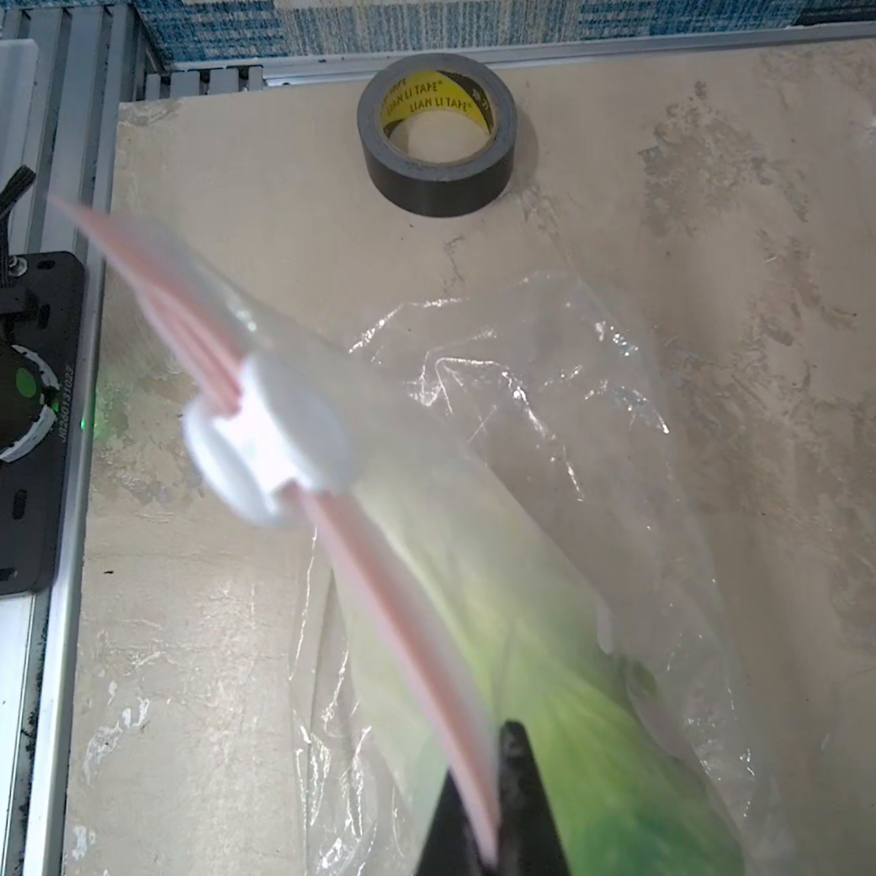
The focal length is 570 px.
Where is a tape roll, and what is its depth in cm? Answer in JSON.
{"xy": [433, 79], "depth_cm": 40.0}
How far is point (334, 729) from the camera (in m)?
0.287
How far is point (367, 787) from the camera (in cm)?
27.9
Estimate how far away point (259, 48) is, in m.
0.487
